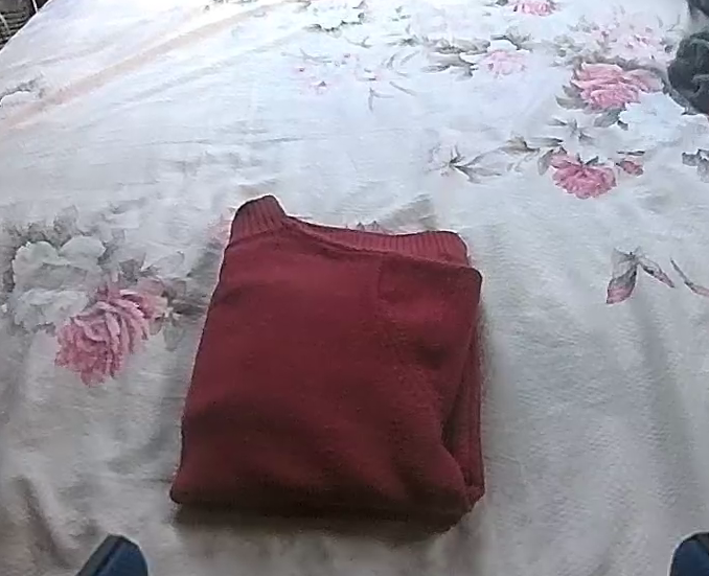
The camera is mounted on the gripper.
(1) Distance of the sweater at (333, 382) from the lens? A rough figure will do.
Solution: 50 cm.
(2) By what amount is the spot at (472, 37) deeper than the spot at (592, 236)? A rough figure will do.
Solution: 36 cm.
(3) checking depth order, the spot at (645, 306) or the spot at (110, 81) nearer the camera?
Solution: The spot at (645, 306).
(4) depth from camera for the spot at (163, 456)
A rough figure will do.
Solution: 50 cm.
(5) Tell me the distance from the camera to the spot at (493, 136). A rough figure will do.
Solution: 80 cm.
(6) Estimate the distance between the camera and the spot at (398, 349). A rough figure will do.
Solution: 52 cm.
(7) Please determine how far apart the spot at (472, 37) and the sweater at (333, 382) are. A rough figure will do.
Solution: 75 cm.
